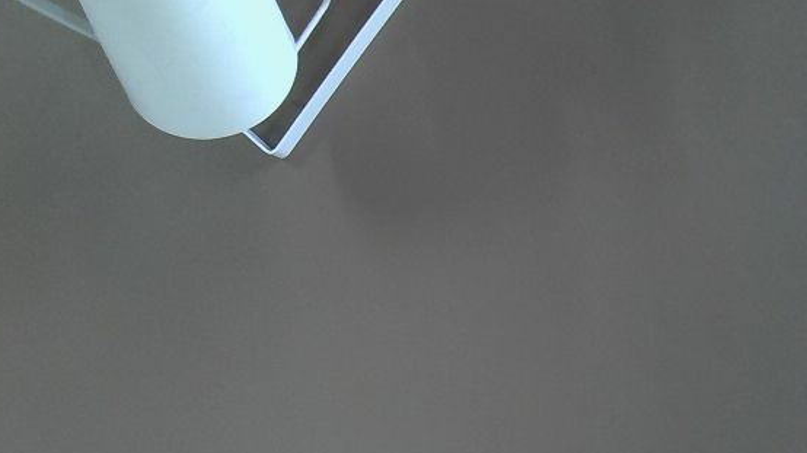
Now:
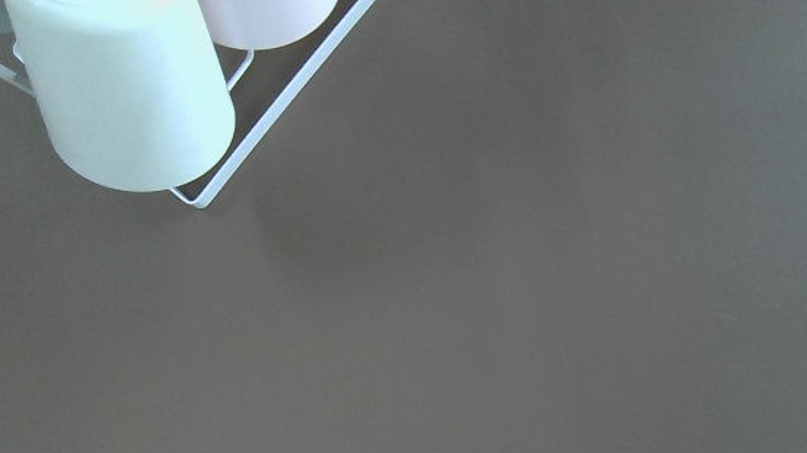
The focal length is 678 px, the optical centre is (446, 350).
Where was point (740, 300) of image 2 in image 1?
[806, 310]
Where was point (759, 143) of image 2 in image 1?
out of view
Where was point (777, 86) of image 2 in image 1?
out of view
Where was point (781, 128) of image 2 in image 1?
out of view
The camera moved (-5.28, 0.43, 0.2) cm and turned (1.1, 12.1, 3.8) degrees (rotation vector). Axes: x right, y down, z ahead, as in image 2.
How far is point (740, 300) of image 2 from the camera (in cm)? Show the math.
Match in image 1: (806, 310)
Lens distortion: small
Corrected for the turn = (806, 310) rotated by (-1.1, -12.1, -3.8) degrees = (636, 309)
Parallax in x = 636 - 740 = -104 px
Pixels from centre = 636 - 446 = 190 px
Depth = (focal length * move right - pixels from centre * move ahead) / parallax = (678 * (-5.28) - 190 * 0.2) / (-104) = (-3579.84 - 38) / (-104) = -3617.84 / (-104) = 34.8 cm
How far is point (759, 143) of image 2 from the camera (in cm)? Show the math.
Match in image 1: out of view, so can't triangulate
Estimated depth: about 34.4 cm
